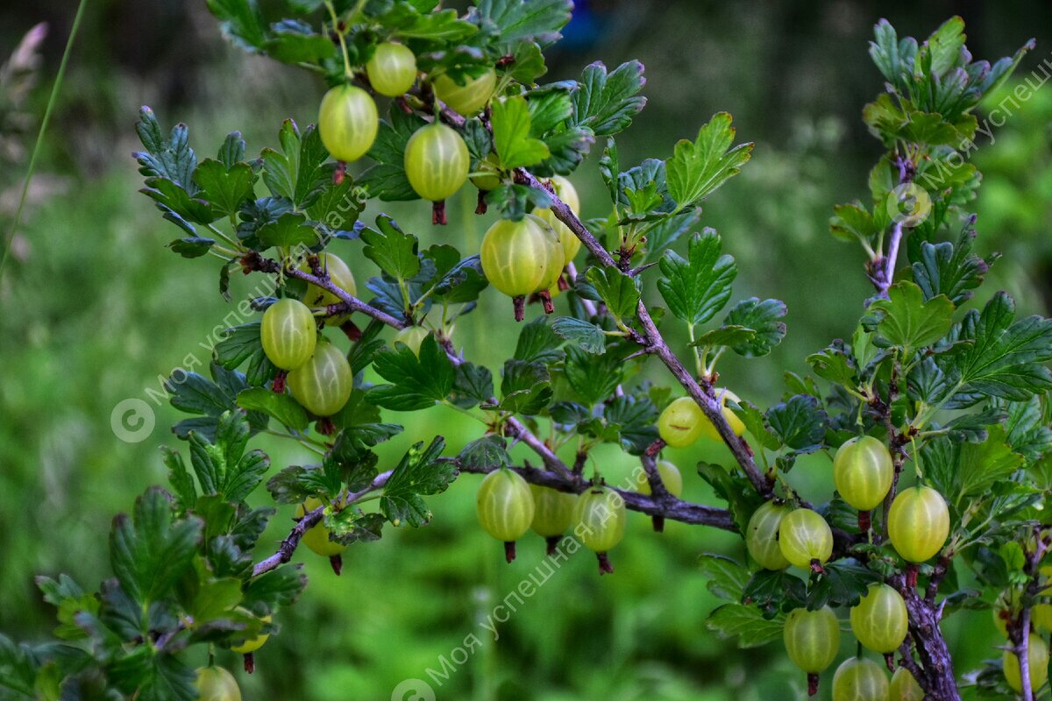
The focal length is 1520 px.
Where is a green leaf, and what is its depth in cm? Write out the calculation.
Position in the image: (152, 548)
Edges: (137, 601), (167, 494)
Size in pixels = sqrt((167 - 137)**2 + (601 - 494)**2) = 111 px
Actual size ~ 2.7 cm
Distance = focal length * actual size / size in pixels = 1520 * 2.7 / 111 = 37.0 cm
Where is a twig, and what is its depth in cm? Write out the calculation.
Position in the image: (630, 499)
Edges: (462, 464), (735, 526)
Size in pixels = sqrt((735 - 462)**2 + (526 - 464)**2) = 280 px
Actual size ~ 8.5 cm
Distance = focal length * actual size / size in pixels = 1520 * 8.5 / 280 = 46.1 cm
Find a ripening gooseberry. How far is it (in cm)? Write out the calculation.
Position in the image: (505, 507)
Edges: (501, 468), (511, 559)
Size in pixels = sqrt((511 - 501)**2 + (559 - 468)**2) = 92 px
Actual size ~ 2.7 cm
Distance = focal length * actual size / size in pixels = 1520 * 2.7 / 92 = 44.6 cm
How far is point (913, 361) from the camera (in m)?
0.429
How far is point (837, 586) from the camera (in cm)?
42.3
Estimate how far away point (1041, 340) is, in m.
0.420
